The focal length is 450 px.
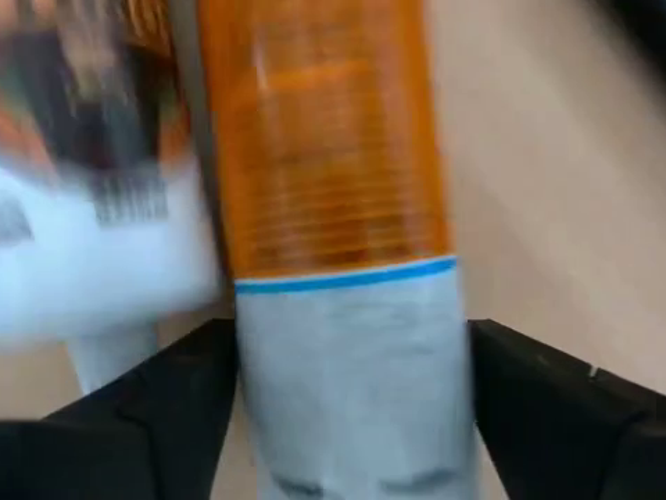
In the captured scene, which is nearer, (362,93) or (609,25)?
(362,93)

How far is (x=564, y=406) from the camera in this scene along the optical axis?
69 mm

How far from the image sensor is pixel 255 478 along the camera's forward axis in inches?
3.79

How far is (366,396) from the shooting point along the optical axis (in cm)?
7.7

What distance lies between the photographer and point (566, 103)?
100 mm

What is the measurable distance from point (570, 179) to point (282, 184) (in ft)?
0.220

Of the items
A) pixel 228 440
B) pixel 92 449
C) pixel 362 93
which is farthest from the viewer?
pixel 228 440

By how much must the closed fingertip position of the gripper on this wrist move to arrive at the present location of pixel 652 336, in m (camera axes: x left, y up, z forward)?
(-0.073, -0.002, 0.001)

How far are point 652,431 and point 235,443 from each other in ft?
0.247

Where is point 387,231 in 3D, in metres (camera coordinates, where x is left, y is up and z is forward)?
(-0.009, 0.003, 0.077)

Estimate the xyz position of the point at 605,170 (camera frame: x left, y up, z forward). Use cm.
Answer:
(-6.1, 1.8, 10.4)

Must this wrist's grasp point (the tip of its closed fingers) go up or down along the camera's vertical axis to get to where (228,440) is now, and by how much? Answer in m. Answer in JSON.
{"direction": "down", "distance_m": 0.023}

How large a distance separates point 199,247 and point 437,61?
2.43 inches

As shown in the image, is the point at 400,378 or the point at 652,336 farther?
the point at 652,336

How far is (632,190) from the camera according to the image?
105mm

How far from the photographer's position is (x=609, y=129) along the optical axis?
4.04 inches

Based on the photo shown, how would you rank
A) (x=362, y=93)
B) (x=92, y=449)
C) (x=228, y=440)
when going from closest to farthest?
(x=92, y=449), (x=362, y=93), (x=228, y=440)

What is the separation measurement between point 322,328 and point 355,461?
0.024 meters

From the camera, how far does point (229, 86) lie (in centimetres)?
7.8

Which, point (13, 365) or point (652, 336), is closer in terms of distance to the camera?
point (13, 365)

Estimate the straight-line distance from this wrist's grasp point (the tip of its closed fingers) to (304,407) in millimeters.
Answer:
33

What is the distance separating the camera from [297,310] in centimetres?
7.7

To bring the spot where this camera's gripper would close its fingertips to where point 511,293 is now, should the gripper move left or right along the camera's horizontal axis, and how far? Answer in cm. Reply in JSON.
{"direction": "right", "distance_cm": 3.7}

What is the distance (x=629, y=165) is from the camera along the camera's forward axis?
105 mm

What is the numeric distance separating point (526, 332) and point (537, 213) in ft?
0.089

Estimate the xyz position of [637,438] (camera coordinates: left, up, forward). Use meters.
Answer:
(-0.037, -0.023, 0.056)
